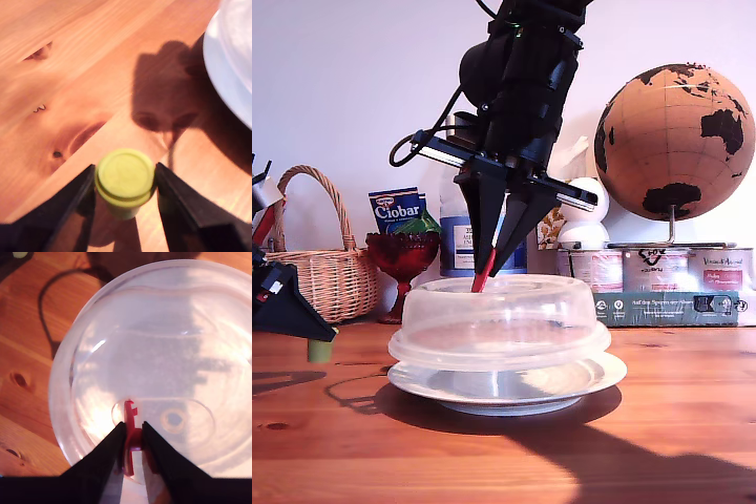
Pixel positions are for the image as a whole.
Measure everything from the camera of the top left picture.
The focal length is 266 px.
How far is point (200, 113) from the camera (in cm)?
20.4
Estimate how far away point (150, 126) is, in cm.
19.6
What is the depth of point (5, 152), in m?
0.180
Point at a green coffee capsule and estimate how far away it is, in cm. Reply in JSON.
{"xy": [124, 182], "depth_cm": 12.1}
